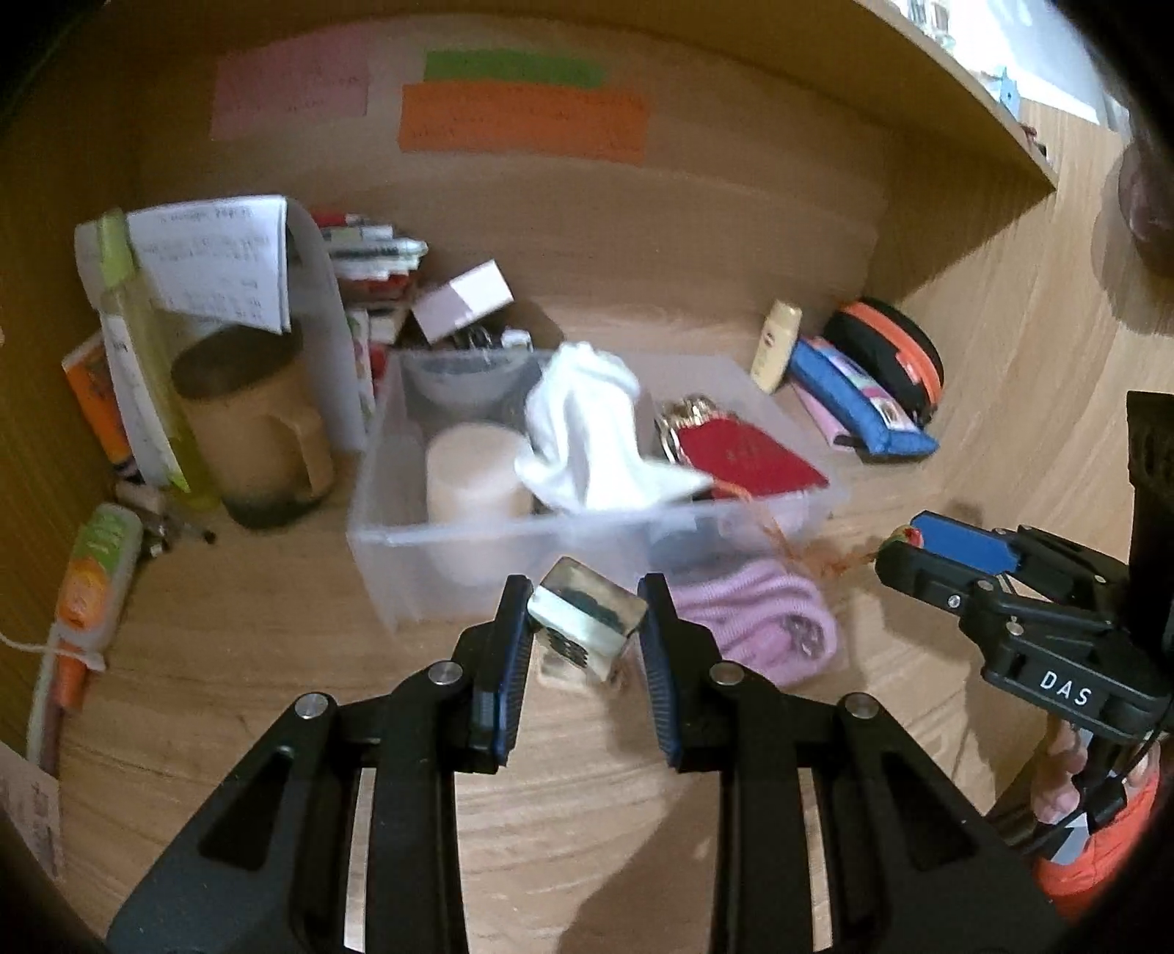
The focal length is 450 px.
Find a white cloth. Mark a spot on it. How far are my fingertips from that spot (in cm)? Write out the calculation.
Where the fingertips would meet: at (585, 593), depth ≈ 13.1 cm
White cloth: at (585, 461), depth ≈ 21.1 cm
Forward = object depth - fingertip depth = 21.1 - 13.1 = 8.0 cm
Right of the fingertips ≈ -0.1 cm
Down from the fingertips ≈ -4.1 cm
Straight-line distance = √(forward² + right² + down²) = √(8.0² + (-0.1)² + (-4.1)²) = 9.0 cm
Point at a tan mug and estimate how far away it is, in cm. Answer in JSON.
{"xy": [242, 385], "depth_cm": 17.7}
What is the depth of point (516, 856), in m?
0.13
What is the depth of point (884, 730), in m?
0.06
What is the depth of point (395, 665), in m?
0.19
